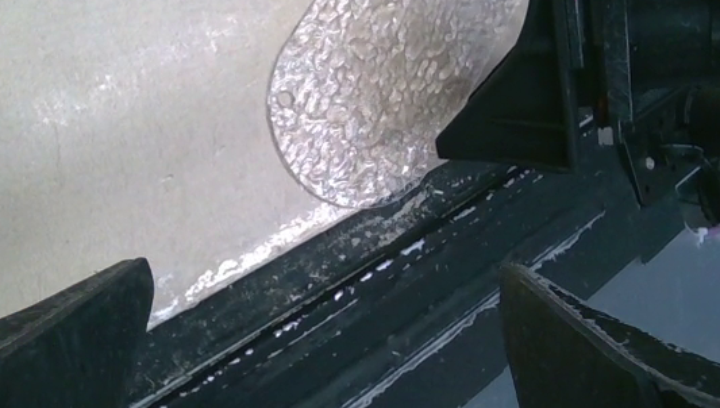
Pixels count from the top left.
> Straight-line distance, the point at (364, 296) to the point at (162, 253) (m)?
0.118 meters.
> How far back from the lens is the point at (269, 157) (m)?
0.310 meters.
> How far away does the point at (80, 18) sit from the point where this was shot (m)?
0.259 meters.
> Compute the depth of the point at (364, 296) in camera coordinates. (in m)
0.342 meters.
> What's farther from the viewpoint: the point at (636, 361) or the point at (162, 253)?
The point at (162, 253).
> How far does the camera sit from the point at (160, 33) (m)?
0.277 meters.
